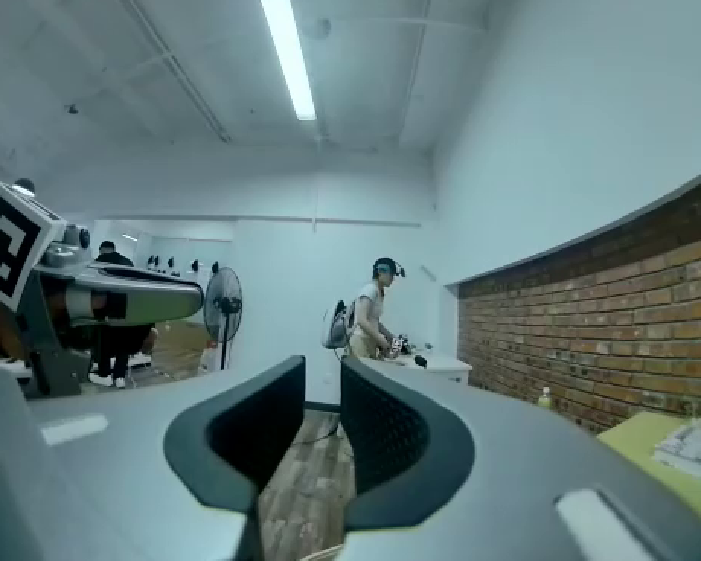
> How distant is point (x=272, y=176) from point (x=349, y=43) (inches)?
Roughly 70.6 inches in a straight line.
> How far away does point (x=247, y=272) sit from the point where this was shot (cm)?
Looks like 256.2 centimeters.
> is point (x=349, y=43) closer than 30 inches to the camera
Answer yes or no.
No.
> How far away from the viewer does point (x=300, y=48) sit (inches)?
Looks like 44.8 inches.
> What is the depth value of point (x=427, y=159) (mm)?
It's 2649 millimeters away.
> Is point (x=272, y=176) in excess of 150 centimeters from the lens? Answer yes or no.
Yes.
